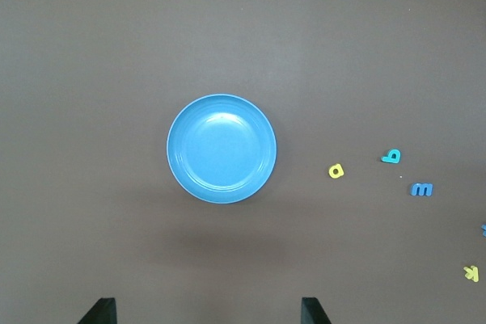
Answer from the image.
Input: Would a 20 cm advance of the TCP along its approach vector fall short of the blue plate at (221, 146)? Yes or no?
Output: Yes.
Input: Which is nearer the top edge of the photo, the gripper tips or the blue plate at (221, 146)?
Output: The blue plate at (221, 146) is nearer the top of the photo than the gripper tips.
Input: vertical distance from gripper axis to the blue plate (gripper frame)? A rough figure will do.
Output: Shift 10 cm up to line up.
